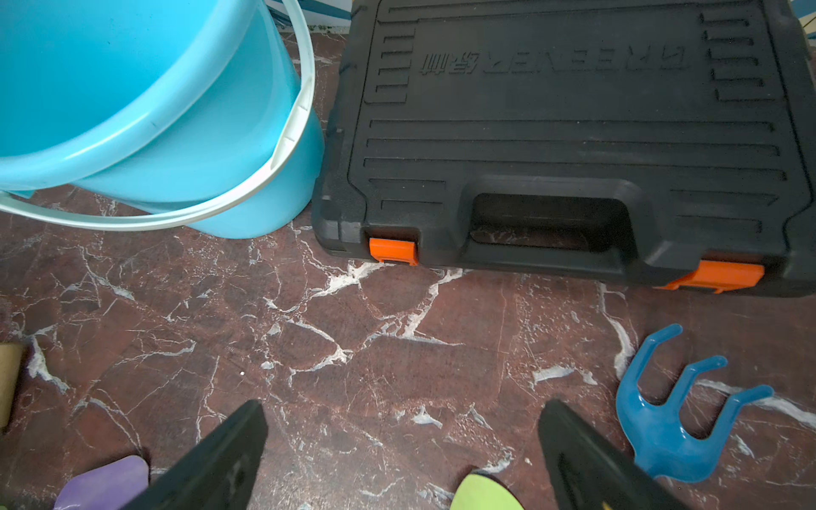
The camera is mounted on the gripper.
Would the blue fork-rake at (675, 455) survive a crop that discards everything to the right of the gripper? No.
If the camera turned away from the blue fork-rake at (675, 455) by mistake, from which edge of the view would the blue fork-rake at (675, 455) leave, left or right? Right.
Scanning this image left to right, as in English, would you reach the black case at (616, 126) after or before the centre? After.
